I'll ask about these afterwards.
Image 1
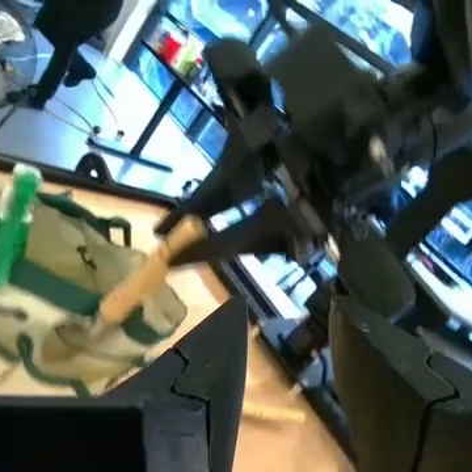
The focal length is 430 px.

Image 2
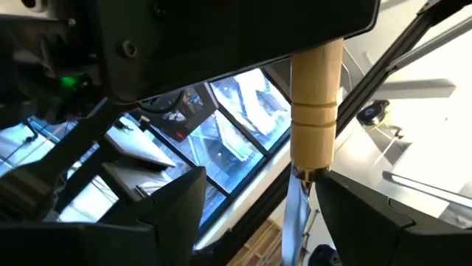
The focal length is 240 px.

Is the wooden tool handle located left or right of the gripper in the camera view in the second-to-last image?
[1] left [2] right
1

